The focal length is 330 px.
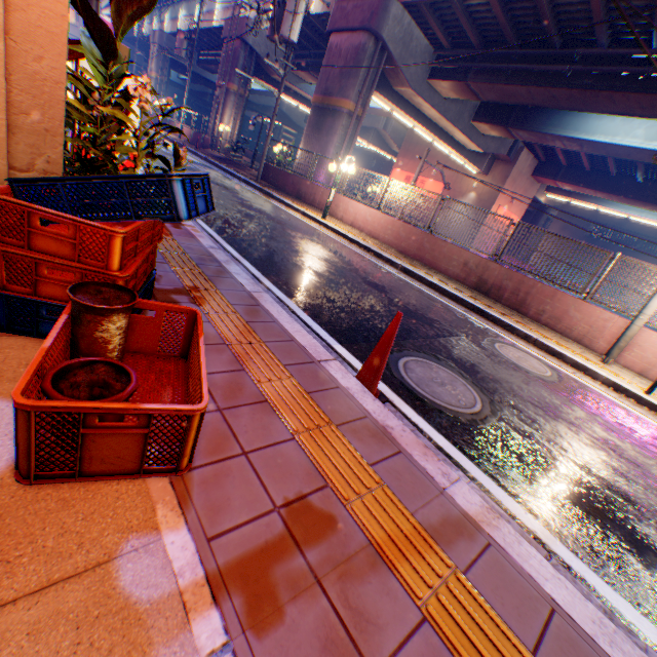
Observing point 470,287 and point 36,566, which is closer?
point 36,566

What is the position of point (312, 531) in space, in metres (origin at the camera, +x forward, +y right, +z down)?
(1.50, -0.07, 0.93)

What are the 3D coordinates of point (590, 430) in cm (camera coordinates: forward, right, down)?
(429, 343, 133)

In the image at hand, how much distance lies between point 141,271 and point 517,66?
1863 centimetres

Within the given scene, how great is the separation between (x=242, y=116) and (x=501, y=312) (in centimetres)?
2712

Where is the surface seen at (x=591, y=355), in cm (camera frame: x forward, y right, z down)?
(783, 628, 65)

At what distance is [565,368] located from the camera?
6.69 m

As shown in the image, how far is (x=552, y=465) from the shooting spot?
3.18 metres

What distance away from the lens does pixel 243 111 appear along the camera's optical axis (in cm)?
2642

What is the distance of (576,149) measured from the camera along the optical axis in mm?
18781

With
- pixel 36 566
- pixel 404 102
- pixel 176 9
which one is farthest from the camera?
pixel 176 9

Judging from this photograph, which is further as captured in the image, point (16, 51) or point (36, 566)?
point (16, 51)

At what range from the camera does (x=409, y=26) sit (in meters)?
15.5

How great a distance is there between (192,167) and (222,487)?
638 inches

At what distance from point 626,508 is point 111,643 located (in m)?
3.97

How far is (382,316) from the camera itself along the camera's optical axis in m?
5.40

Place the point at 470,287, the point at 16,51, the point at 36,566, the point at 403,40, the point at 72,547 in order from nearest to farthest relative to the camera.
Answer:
1. the point at 36,566
2. the point at 72,547
3. the point at 16,51
4. the point at 470,287
5. the point at 403,40

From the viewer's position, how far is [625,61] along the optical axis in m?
11.9

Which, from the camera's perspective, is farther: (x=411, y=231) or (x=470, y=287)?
(x=411, y=231)

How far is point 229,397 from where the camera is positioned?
6.84ft

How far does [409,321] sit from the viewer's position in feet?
18.7

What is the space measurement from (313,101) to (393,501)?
832 inches

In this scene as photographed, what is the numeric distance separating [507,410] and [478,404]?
0.46m
